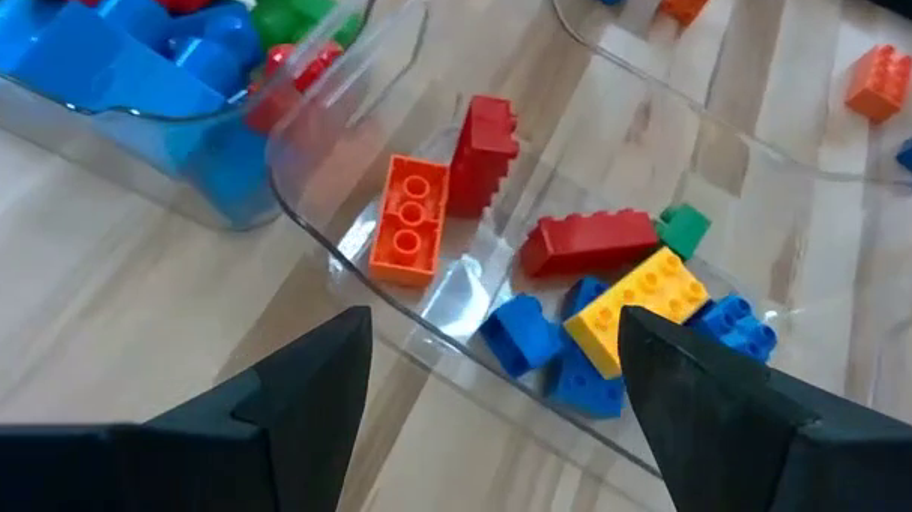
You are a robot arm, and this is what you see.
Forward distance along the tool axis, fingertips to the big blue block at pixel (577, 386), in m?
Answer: The along-axis distance from the fingertips to the big blue block at pixel (577, 386) works out to 0.097 m.
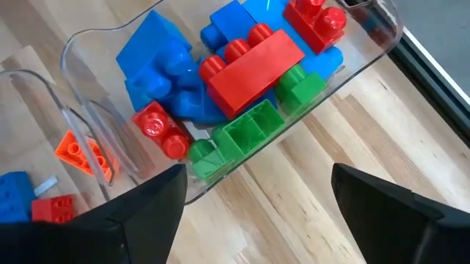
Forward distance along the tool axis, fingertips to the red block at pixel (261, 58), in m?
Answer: The along-axis distance from the fingertips to the red block at pixel (261, 58) works out to 0.143 m.
